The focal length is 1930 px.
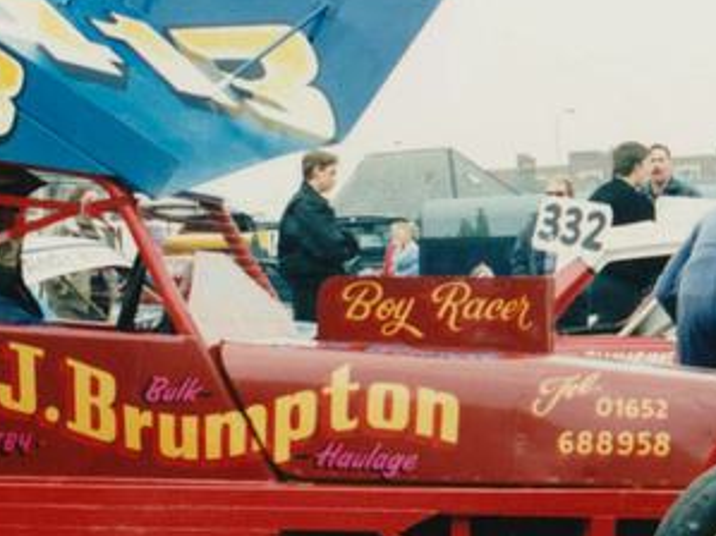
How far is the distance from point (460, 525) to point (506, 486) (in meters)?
0.18

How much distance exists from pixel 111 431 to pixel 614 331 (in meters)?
4.22

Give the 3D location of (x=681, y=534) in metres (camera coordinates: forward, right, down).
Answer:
(5.13, 0.86, 0.71)

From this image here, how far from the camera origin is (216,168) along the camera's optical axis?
6.29 metres

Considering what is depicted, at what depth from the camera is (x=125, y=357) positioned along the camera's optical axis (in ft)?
19.4

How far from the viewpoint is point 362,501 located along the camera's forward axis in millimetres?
5675

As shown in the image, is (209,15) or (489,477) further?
(209,15)

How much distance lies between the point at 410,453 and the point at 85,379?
104 cm

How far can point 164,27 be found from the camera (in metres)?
6.78

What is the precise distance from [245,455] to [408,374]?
547mm

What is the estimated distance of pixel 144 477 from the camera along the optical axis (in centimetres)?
588

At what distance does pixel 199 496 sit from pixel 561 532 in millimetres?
1090

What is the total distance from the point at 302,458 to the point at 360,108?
4.72 feet

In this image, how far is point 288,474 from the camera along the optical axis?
228 inches

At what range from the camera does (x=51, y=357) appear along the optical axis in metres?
5.97

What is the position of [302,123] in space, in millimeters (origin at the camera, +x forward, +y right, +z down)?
(6507, -185, -487)

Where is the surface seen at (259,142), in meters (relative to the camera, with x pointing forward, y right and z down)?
(6.36, -0.32, -0.41)

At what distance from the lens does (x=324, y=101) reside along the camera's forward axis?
6652 millimetres

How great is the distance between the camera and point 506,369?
5772 millimetres

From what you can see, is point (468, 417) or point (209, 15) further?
point (209, 15)
